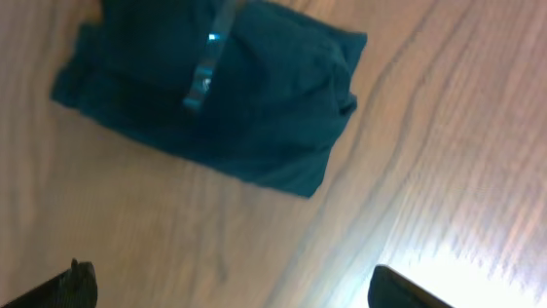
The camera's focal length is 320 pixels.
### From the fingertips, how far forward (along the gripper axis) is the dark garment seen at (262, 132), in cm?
About 12.8 cm along the axis.

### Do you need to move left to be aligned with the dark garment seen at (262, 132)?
no

